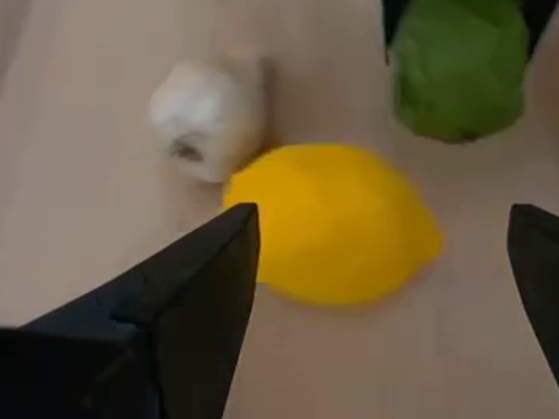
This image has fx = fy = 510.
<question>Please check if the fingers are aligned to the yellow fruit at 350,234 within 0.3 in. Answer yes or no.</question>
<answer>no</answer>
